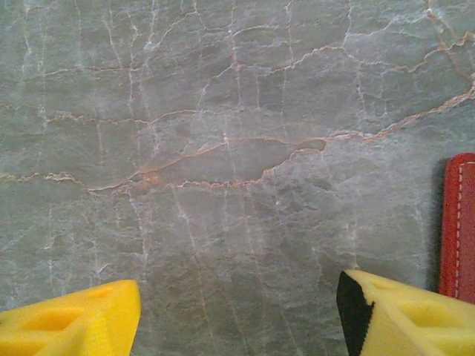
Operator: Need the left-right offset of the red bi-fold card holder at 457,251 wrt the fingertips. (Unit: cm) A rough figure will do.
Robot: right 7 cm
